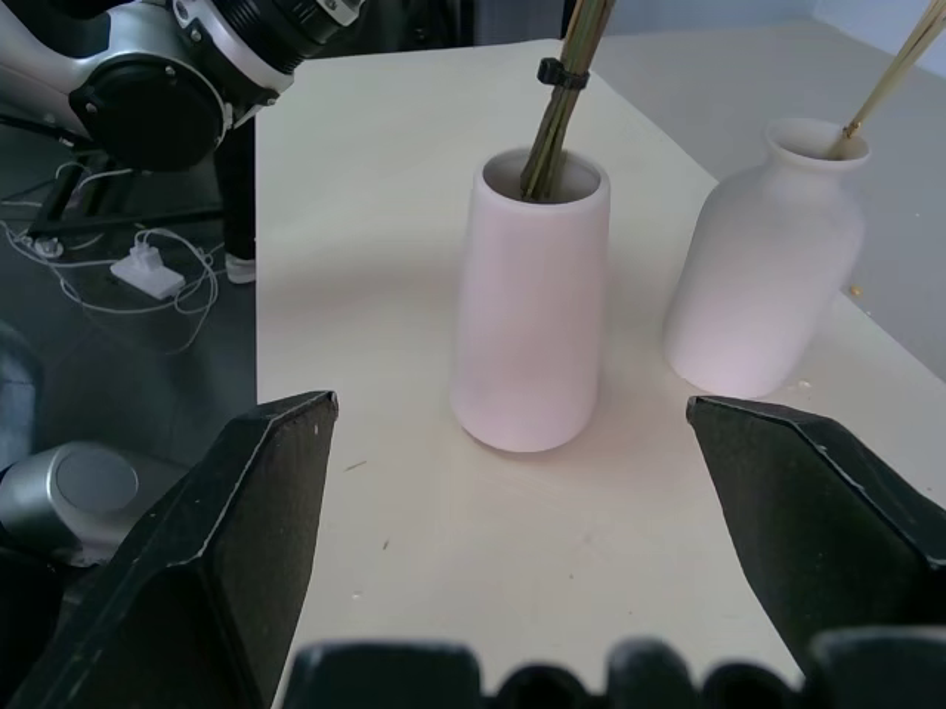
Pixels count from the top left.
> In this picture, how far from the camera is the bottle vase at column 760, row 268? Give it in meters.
0.276
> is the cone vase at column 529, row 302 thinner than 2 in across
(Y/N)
N
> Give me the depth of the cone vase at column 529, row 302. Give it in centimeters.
24.4
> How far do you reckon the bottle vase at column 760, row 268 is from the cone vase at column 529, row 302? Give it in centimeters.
11.9
